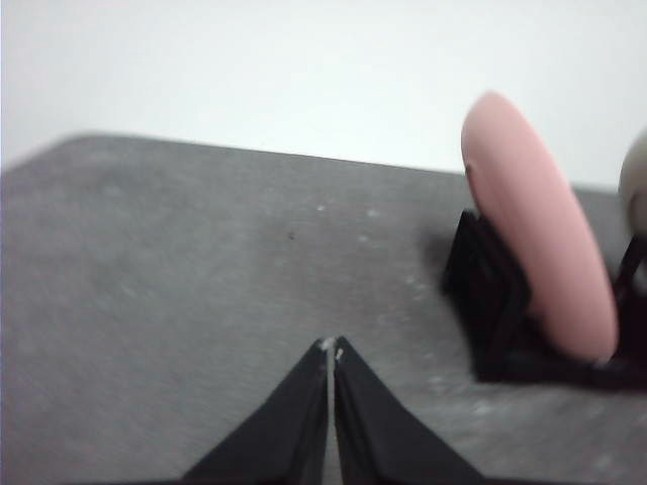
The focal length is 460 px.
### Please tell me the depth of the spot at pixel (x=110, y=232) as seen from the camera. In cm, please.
Approximately 43.0 cm.

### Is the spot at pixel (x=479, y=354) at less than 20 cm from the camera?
no

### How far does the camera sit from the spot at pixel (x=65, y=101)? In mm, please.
It's 694 mm away.

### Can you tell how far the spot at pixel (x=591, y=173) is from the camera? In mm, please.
Its depth is about 746 mm.

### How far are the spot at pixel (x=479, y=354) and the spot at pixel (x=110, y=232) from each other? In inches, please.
About 13.4 in apart.

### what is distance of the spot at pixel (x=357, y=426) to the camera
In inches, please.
Depth: 3.2 in.

